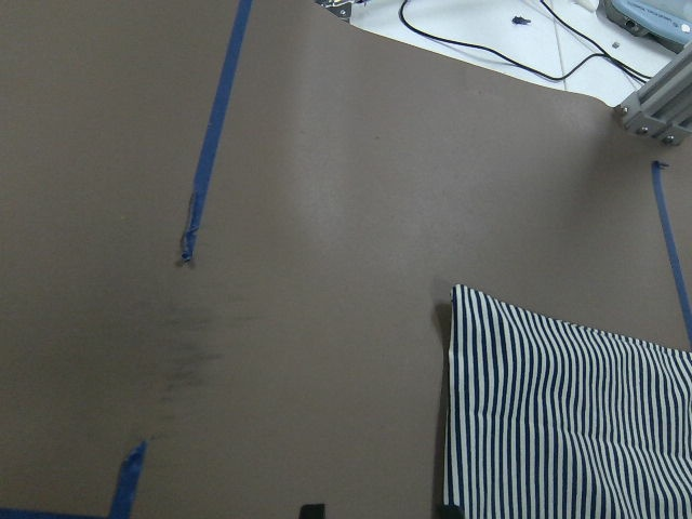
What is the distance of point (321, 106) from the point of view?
393 mm

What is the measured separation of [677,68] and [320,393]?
1.349 feet

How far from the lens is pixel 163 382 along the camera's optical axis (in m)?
0.28

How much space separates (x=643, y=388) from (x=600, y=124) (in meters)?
0.25

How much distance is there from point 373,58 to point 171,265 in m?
0.25

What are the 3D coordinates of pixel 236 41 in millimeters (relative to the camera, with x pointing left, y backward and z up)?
(87, -396, 174)

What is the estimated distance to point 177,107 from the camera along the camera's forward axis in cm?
35.5

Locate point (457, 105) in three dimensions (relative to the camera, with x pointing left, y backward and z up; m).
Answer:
(-0.097, -0.438, 0.137)

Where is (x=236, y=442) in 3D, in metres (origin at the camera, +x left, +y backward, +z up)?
(0.061, -0.277, -0.099)

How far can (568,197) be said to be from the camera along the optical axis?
42.9 cm

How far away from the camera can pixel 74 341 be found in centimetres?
27.5

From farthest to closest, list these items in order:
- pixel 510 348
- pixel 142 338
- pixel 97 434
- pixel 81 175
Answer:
pixel 510 348 > pixel 81 175 > pixel 142 338 > pixel 97 434

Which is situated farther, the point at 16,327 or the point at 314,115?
the point at 314,115

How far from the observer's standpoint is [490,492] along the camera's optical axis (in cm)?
30.3

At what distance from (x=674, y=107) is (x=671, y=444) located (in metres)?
0.30

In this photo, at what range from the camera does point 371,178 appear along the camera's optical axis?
37.9 cm

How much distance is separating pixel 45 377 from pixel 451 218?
283mm

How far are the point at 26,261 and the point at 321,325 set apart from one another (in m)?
0.17

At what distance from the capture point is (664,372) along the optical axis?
0.37 m

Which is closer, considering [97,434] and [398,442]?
[97,434]

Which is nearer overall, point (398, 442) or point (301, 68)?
point (398, 442)

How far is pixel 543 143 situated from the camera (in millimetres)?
449

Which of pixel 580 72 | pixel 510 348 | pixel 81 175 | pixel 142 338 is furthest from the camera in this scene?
pixel 580 72
